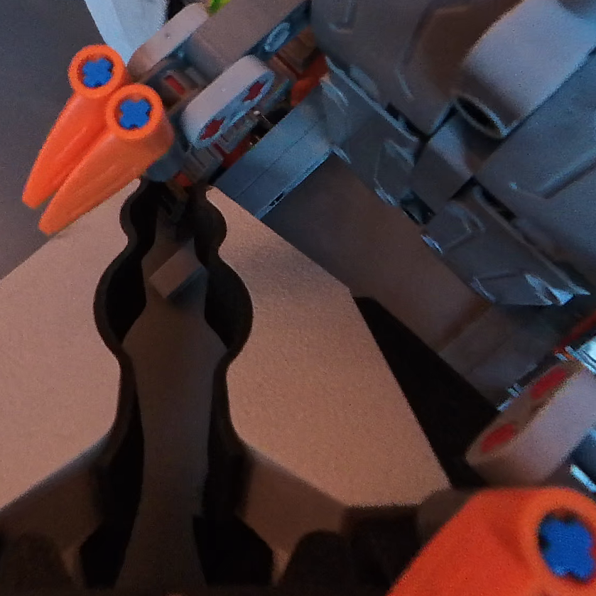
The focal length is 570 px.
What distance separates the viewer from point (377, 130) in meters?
0.100

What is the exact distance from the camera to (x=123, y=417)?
74mm

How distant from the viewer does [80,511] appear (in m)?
0.069

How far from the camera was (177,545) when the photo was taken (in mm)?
146

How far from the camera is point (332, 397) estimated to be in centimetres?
8.2

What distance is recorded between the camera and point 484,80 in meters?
0.060
